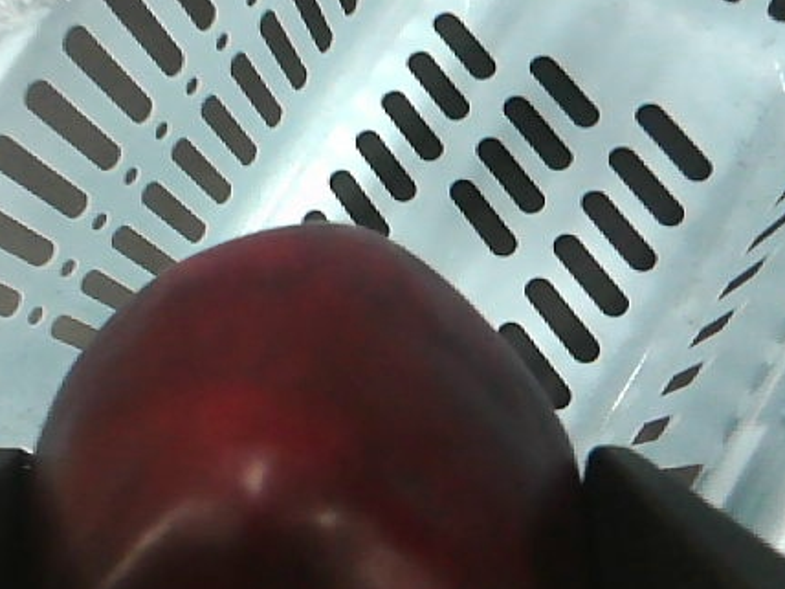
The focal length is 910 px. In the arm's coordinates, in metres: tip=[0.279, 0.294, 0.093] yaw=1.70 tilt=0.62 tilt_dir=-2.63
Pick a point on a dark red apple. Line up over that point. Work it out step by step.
Dark red apple: at (309, 483)
Going straight down, the gripper lands at: (308, 517)
Error right in the image ≈ 0.007 m
Error up in the image ≈ 0.004 m
Image right, in the arm's axes = (cos(yaw), sin(yaw)) = (cos(1.70), sin(1.70)) = (-0.129, 0.992)
Image up, in the arm's axes = (-sin(yaw), cos(yaw)) = (-0.992, -0.129)
Move = error right × image right + error up × image up = 0.007 × (-0.129, 0.992) + 0.004 × (-0.992, -0.129) = (-0.005, 0.006) m
New position = tip + move = (0.279, 0.294) + (-0.005, 0.006) = (0.274, 0.300) m
Length of the move = √((-0.005)² + 0.006²) = 0.008 m
Already lined up (within 0.02 m)? 0.008 < 0.02, so yes
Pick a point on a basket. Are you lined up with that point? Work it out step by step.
Basket: at (609, 125)
Going straight down, the gripper lands at: (308, 517)
Error right in the image ≈ 0.059 m
Error up in the image ≈ 0.125 m
Image right, in the arm's axes = (cos(yaw), sin(yaw)) = (cos(1.70), sin(1.70)) = (-0.129, 0.992)
Image up, in the arm's axes = (-sin(yaw), cos(yaw)) = (-0.992, -0.129)
Move = error right × image right + error up × image up = 0.059 × (-0.129, 0.992) + 0.125 × (-0.992, -0.129) = (-0.132, 0.042) m
New position = tip + move = (0.279, 0.294) + (-0.132, 0.042) = (0.147, 0.336) m
Length of the move = √((-0.132)² + 0.042²) = 0.139 m
Lined up (within 0.02 m)? 0.139 ≥ 0.02, so no
